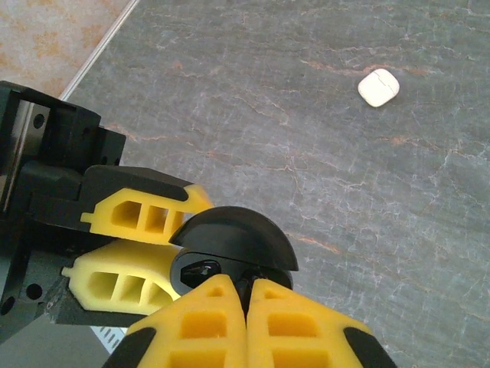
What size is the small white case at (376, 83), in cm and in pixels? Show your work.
True span: about 4.4 cm
Edge pixels: (369, 74), (388, 100)
Span in pixels = sqrt((388 - 369)^2 + (100 - 74)^2) = 32 px
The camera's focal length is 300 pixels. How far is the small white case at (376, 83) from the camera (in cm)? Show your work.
Distance from the camera = focal length * true span / span in pixels = 300 * 4.4 / 32 = 41.2 cm
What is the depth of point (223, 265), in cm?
10.8
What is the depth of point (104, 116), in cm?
55.5
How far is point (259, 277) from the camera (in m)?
0.106
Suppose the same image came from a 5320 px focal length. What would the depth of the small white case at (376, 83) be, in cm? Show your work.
Distance from the camera = focal length * true span / span in pixels = 5320 * 4.4 / 32 = 731.5 cm
